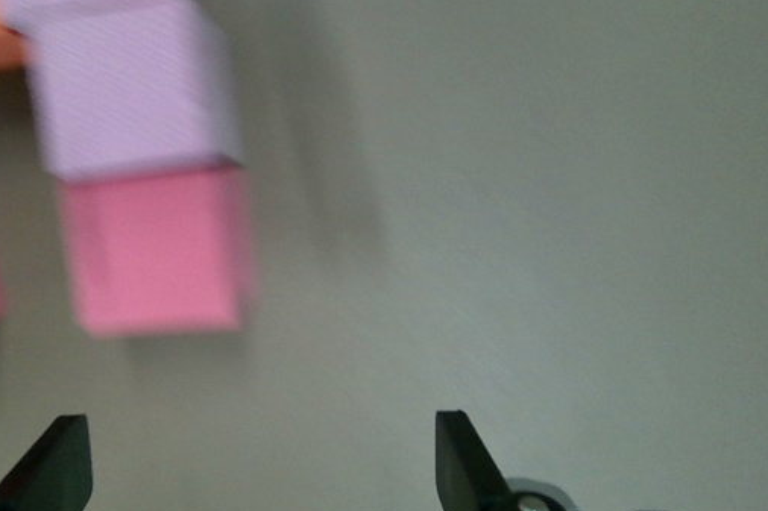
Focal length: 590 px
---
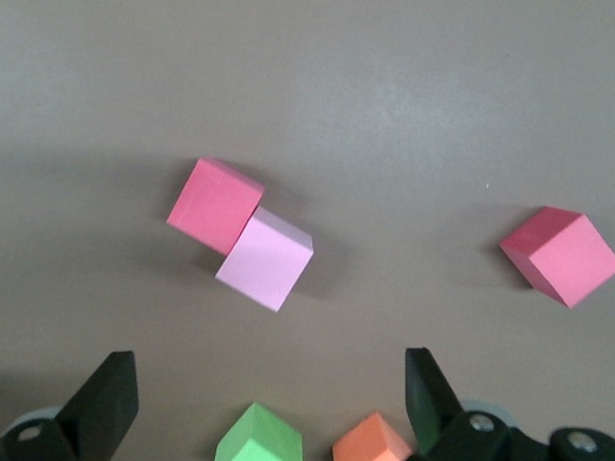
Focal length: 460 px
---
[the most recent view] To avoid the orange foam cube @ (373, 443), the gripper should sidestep left.
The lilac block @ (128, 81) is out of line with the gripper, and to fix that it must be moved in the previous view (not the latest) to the right.
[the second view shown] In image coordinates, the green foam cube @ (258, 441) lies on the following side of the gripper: left.
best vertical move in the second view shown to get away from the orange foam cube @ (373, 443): up
